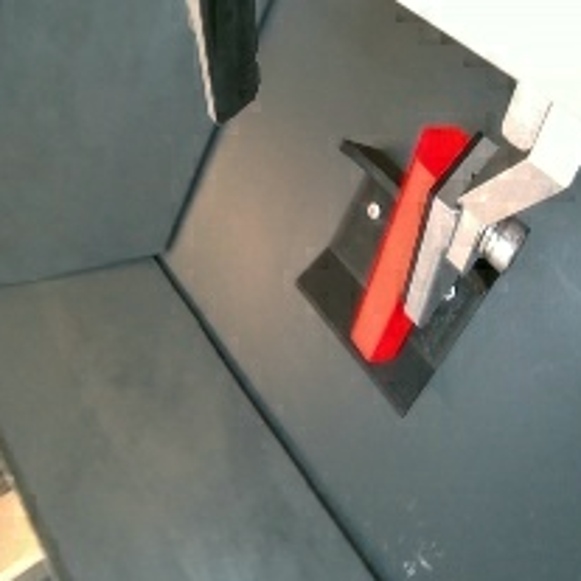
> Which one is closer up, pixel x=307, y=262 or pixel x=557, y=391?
pixel x=557, y=391
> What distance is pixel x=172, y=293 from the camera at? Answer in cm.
approx. 49.1 centimeters
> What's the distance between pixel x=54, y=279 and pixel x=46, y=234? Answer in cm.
approx. 4.4 centimeters
